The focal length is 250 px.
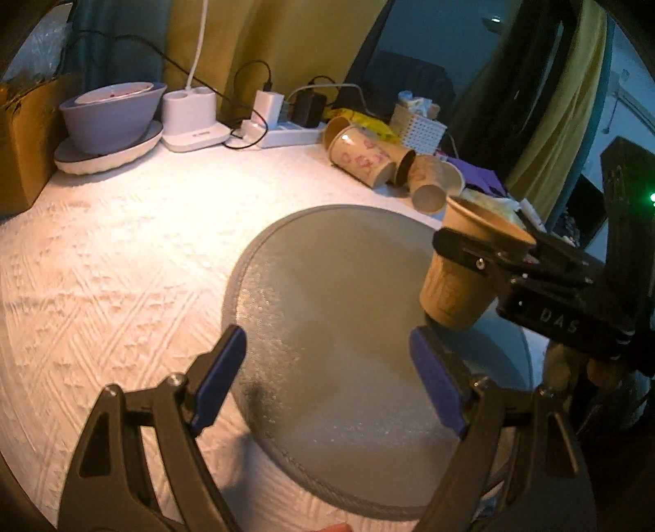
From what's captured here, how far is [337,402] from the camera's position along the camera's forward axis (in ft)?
0.431

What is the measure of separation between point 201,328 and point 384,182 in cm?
32.1

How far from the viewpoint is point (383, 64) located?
1.523 ft

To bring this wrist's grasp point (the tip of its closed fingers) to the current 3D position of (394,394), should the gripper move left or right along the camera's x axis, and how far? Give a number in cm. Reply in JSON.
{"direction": "right", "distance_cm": 4.4}

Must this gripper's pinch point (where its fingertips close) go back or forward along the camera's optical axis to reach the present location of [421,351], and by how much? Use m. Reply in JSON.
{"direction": "back", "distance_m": 0.028}

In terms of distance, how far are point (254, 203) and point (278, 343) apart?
0.154 metres

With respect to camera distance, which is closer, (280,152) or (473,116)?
(280,152)

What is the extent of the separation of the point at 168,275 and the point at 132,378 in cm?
7.9

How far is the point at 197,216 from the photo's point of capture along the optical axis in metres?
0.205

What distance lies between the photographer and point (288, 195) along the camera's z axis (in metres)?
0.274

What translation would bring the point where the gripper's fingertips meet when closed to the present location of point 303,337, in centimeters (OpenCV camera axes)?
(-1.4, 1.2, 2.5)

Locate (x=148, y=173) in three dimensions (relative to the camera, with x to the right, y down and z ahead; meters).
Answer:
(-0.207, -0.107, 0.224)

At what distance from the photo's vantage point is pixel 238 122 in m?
0.359

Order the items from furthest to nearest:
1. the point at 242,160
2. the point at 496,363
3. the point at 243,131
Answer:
the point at 243,131 > the point at 242,160 > the point at 496,363

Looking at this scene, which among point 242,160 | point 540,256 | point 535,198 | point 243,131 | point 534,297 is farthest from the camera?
point 535,198

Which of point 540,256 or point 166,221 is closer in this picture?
point 540,256

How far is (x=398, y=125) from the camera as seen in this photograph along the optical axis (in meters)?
0.476

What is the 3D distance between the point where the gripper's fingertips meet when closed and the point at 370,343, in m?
0.052

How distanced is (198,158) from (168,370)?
27.2 cm

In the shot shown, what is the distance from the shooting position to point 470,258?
0.125 m

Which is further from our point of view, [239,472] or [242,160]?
[242,160]

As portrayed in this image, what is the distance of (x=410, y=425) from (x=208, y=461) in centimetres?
12.1

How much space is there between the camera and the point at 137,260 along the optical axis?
150 mm

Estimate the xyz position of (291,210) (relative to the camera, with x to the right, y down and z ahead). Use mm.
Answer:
(-36, -57, 254)

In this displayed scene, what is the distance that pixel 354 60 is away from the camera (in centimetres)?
39.4

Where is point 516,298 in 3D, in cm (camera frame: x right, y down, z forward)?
(8.2, 1.4, 8.4)

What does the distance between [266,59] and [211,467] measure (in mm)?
492
